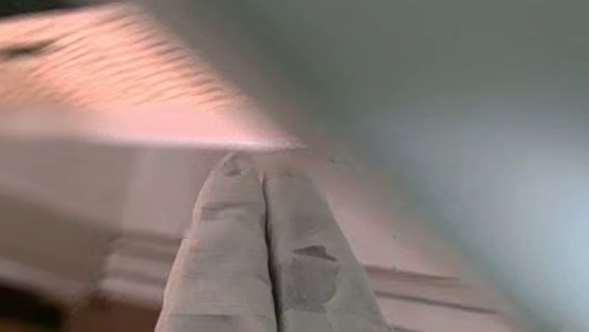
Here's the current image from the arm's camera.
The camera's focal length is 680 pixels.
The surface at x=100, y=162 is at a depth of 1.032 metres.
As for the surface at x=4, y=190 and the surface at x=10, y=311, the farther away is the surface at x=10, y=311.
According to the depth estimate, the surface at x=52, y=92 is 0.546 metres from the camera.
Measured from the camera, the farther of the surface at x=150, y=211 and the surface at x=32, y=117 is the surface at x=150, y=211.
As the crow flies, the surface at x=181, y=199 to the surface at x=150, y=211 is 0.061 metres.
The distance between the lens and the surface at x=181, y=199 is 1.043 metres.
